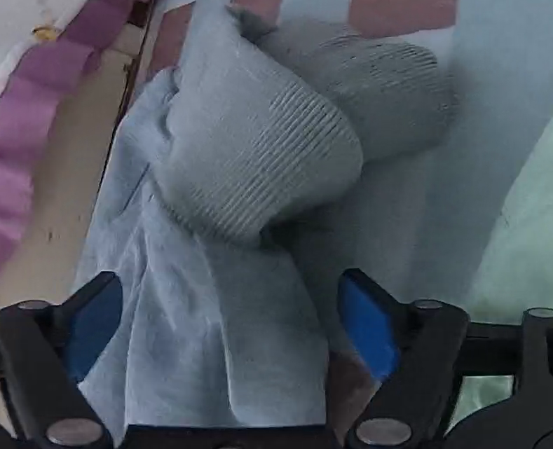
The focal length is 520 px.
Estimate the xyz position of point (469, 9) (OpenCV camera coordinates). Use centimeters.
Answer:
(8.0, -8.4, 18.3)

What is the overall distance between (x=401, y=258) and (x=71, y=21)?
15.17 inches

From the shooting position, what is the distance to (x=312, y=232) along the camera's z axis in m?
0.24

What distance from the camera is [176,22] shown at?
41.3 cm

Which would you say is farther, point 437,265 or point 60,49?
point 60,49

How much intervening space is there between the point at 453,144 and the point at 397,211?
35 mm

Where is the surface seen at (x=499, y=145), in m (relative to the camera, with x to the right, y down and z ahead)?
(0.080, -0.026, 0.169)

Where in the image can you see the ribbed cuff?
(271, 155)

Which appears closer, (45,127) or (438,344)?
(438,344)

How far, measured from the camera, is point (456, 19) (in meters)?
0.19

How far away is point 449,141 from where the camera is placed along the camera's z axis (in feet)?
0.61

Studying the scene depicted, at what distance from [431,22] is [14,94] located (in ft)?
0.94

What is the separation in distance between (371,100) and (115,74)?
14.60 inches

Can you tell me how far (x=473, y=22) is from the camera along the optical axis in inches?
7.14

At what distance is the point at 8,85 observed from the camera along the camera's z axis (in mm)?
327

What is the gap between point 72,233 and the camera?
0.47 metres

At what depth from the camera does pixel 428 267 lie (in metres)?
0.19
